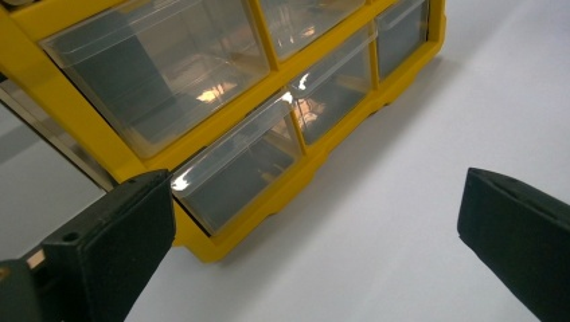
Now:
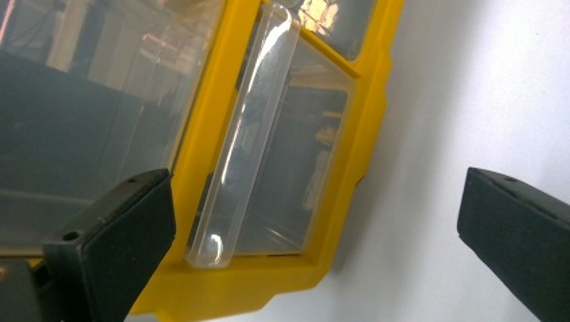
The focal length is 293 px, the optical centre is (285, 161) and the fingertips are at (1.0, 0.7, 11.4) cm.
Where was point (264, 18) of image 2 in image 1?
[280, 93]
